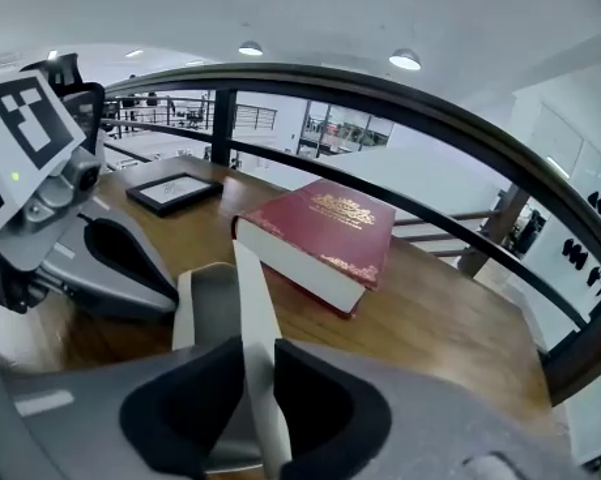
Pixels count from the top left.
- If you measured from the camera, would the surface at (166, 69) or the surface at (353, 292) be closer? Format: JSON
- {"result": "surface at (353, 292)"}
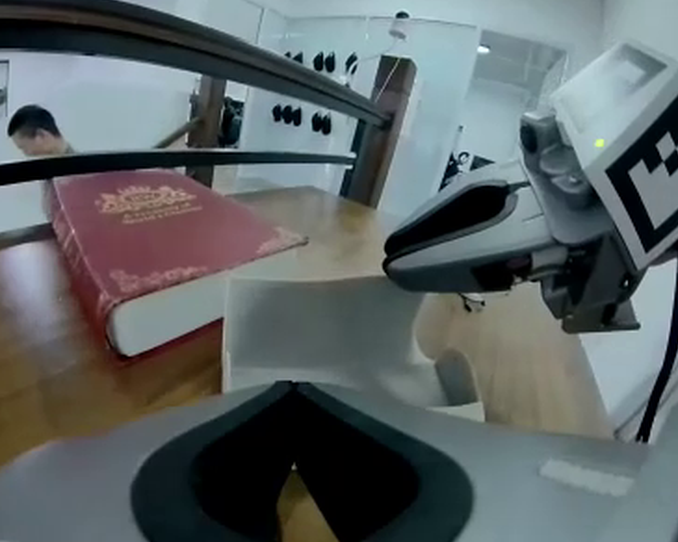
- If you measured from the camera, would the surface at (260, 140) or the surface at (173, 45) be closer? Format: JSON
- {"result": "surface at (173, 45)"}
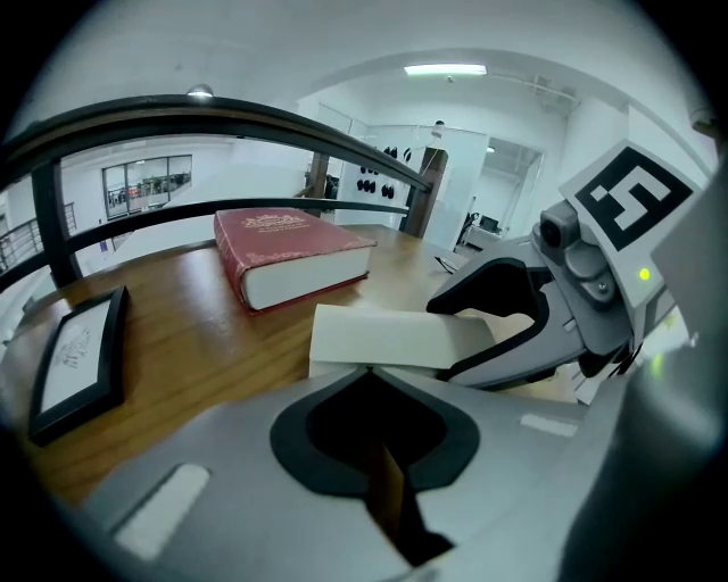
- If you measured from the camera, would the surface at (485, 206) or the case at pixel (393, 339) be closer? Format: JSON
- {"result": "case at pixel (393, 339)"}
